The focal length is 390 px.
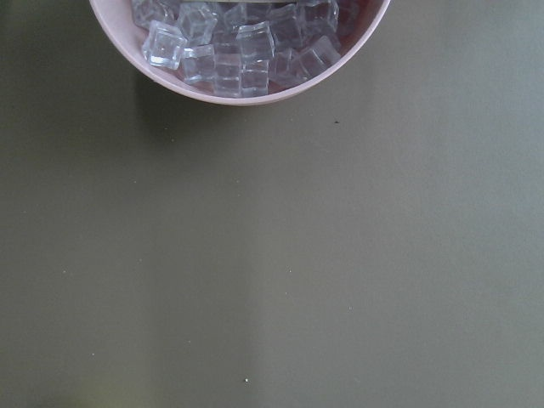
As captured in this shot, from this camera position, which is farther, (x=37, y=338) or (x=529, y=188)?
(x=37, y=338)

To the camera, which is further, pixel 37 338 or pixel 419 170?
pixel 37 338

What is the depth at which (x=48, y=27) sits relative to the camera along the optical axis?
0.345 meters

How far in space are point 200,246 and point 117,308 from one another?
0.093 meters

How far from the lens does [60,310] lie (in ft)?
1.153

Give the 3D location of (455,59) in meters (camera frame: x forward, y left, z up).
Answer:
(0.328, -0.152, 0.119)

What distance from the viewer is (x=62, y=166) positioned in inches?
13.69

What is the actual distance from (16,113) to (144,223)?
150 millimetres

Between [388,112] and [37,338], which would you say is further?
[37,338]

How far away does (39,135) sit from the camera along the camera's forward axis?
34.8cm

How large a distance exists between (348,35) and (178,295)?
251mm

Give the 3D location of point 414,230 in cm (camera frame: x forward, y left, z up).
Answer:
(33.3, -12.0, -2.4)

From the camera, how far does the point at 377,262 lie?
0.336m

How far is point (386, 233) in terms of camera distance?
0.335m

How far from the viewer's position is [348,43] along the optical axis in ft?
0.871

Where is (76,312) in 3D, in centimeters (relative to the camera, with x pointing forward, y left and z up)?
(35.1, 17.5, -9.8)

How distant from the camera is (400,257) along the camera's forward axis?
0.334 m

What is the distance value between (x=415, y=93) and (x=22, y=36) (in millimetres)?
346

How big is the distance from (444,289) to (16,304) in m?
0.377

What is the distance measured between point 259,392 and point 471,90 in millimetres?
315

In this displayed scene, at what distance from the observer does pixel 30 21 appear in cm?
34.5
